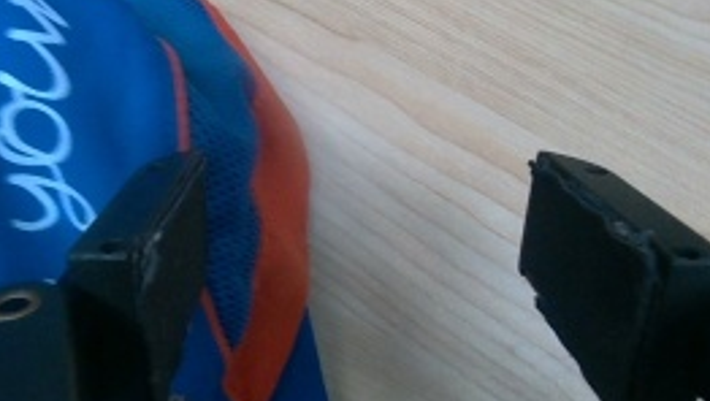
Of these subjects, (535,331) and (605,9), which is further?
(605,9)

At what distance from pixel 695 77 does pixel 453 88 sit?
92 mm

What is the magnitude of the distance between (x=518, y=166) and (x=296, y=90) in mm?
80

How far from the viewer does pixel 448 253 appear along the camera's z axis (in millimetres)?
188

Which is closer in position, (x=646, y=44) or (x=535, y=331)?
(x=535, y=331)

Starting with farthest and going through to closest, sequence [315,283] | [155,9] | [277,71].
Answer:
[277,71] > [315,283] > [155,9]

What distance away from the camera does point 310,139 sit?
0.647 feet

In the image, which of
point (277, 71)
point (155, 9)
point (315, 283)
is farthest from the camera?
point (277, 71)

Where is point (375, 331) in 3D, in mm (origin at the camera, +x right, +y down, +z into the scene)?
(6, 38, 177)

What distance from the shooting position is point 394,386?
0.563ft

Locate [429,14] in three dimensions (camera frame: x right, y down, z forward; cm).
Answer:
(2.8, -7.0, 22.2)

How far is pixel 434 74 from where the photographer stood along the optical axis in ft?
0.70

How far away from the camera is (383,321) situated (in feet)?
0.58

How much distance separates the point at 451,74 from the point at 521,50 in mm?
30

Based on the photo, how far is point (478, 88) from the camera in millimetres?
212

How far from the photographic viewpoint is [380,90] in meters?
0.21

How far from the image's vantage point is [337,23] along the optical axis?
0.22 m

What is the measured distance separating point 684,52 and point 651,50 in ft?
0.04

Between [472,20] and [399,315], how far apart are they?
4.57 inches

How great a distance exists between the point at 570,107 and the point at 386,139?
2.69 inches

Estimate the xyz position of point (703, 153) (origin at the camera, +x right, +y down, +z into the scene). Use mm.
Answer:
(120, -17, 213)

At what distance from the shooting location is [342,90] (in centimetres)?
20.5

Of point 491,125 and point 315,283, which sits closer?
point 315,283
